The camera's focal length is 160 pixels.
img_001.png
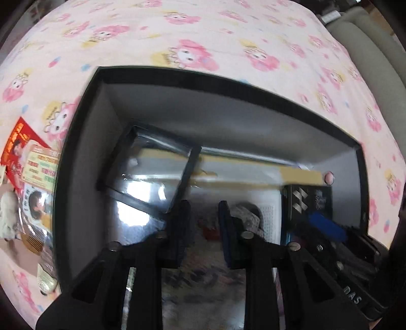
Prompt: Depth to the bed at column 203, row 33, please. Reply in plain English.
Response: The bed at column 203, row 33 lies at roughly 221 millimetres from the camera.

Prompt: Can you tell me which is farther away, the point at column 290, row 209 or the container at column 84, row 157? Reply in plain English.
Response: Ranking the point at column 290, row 209 and the container at column 84, row 157 by depth, the farther comes out as the point at column 290, row 209.

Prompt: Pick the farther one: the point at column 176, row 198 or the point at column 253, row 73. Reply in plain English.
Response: Depth comparison of the point at column 176, row 198 and the point at column 253, row 73: the farther is the point at column 253, row 73.

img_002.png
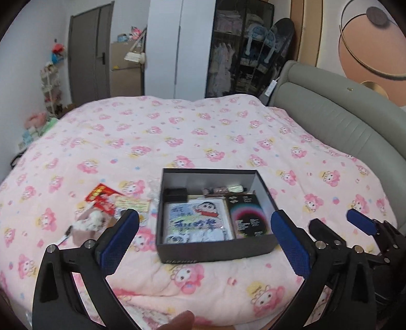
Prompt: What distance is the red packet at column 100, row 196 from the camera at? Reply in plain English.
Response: From where the picture was taken, the red packet at column 100, row 196 is about 418 millimetres away.

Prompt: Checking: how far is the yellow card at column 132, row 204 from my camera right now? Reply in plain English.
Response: The yellow card at column 132, row 204 is at a depth of 424 millimetres.

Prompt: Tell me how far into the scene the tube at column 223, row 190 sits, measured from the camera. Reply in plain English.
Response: Seen from the camera, the tube at column 223, row 190 lies at a depth of 478 millimetres.

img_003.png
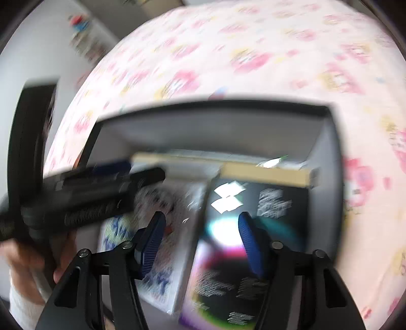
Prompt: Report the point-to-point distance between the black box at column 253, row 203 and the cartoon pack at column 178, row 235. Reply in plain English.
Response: Straight-line distance, the black box at column 253, row 203 to the cartoon pack at column 178, row 235: 85 millimetres.

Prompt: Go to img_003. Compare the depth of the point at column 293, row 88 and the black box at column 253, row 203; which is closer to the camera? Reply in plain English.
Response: Between the point at column 293, row 88 and the black box at column 253, row 203, the one more in the foreground is the black box at column 253, row 203.

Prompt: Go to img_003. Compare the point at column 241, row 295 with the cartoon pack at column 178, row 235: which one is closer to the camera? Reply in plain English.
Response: Of the point at column 241, row 295 and the cartoon pack at column 178, row 235, the shallower in depth is the point at column 241, row 295.

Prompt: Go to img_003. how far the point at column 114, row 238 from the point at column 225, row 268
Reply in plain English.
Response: The segment joining the point at column 114, row 238 and the point at column 225, row 268 has a length of 169 millimetres.

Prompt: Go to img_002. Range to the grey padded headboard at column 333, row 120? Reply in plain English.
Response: The grey padded headboard at column 333, row 120 lies at roughly 700 millimetres from the camera.

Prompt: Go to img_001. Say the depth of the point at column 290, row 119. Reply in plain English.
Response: The point at column 290, row 119 appears at a camera distance of 114 millimetres.

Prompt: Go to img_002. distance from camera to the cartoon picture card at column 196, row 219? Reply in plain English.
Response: The distance between the lens and the cartoon picture card at column 196, row 219 is 393 millimetres.

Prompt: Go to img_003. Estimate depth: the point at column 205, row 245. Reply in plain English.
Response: Seen from the camera, the point at column 205, row 245 lies at a depth of 143 millimetres.

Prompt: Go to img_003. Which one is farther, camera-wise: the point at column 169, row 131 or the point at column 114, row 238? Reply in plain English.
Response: Of the pair the point at column 169, row 131 and the point at column 114, row 238, the one farther out is the point at column 114, row 238.

